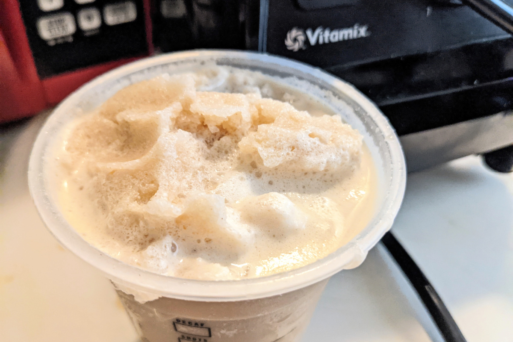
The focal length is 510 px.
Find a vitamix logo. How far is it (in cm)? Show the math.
Pixel: (323, 36)
Edges: (285, 41), (368, 30)
Span in pixels = sqrt((368 - 285)**2 + (41 - 30)**2) = 84 px
Real span ~ 4.4 cm
Distance from the camera = focal length * real span / span in pixels = 510 * 4.4 / 84 = 26.7 cm
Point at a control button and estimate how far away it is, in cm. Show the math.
Pixel: (56, 25)
Edges: (37, 30), (74, 22)
Span in pixels = sqrt((74 - 37)**2 + (30 - 22)**2) = 38 px
Real span ~ 2.1 cm
Distance from the camera = focal length * real span / span in pixels = 510 * 2.1 / 38 = 28.2 cm
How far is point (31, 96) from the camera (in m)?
0.302
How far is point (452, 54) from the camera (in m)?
0.296
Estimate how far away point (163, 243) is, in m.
0.199
